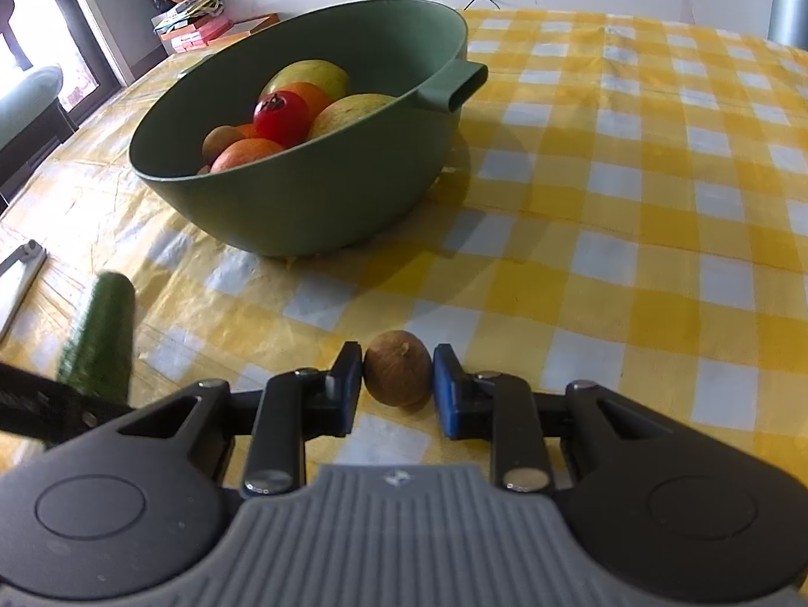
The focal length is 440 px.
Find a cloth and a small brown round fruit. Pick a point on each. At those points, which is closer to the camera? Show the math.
Cloth: at (647, 213), depth: about 19.6 cm
Small brown round fruit: at (397, 361), depth: about 13.3 cm
Depths: 13.3 < 19.6
Closer: small brown round fruit
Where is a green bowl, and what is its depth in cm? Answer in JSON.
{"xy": [316, 197], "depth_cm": 17.2}
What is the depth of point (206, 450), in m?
0.07
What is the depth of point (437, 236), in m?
0.22
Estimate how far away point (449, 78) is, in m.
0.16
